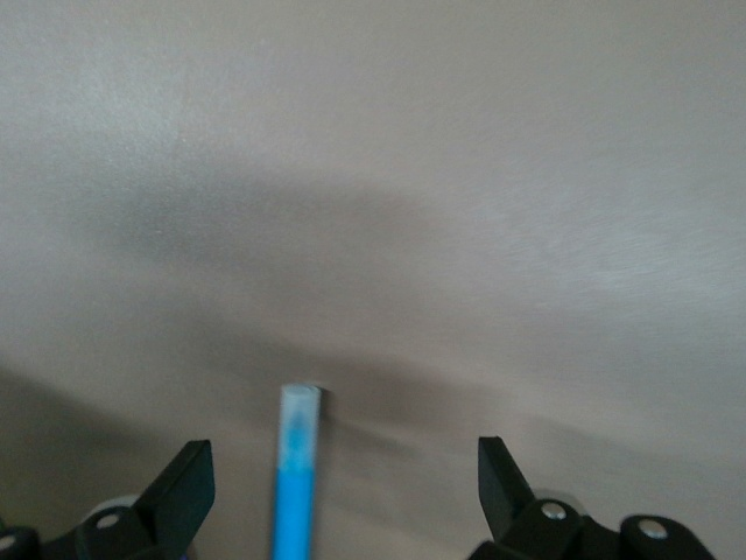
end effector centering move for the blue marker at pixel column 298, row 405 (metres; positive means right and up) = [-0.021, +0.005]
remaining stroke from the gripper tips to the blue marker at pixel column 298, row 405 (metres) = 0.027
